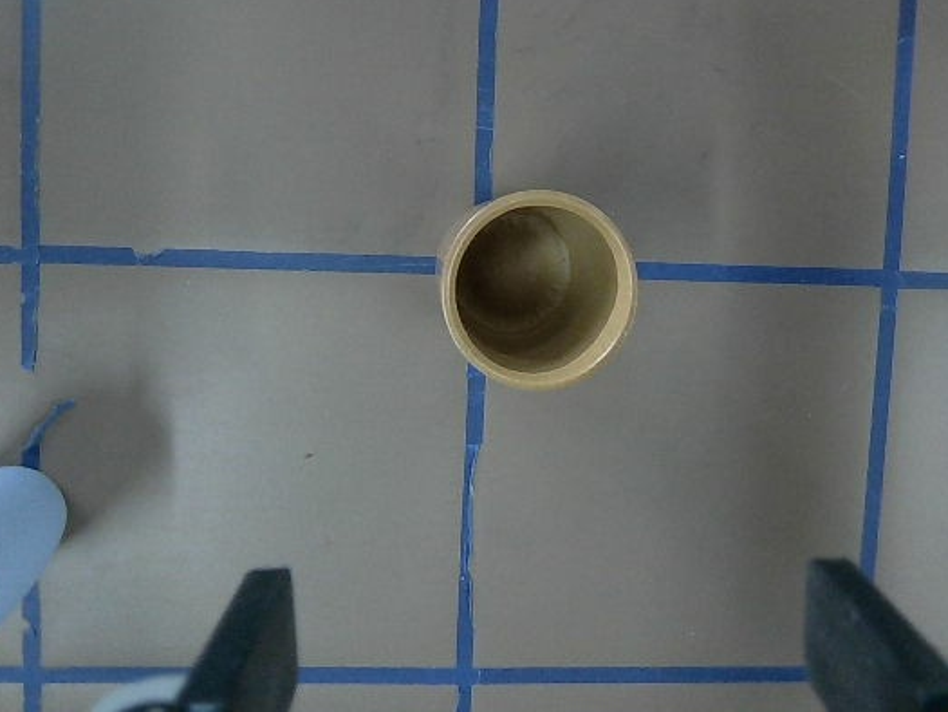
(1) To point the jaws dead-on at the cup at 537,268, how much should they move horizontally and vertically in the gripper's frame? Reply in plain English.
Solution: In the gripper's frame, pointing the fingers straight at the cup at 537,268 calls for a shift of 0.017 m to the right and 0.036 m up.
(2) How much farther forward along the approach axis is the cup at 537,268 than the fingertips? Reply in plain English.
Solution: In the gripper's forward direction, the gap from the tips to the cup at 537,268 measures 0.304 m.
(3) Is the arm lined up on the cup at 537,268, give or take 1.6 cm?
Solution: No
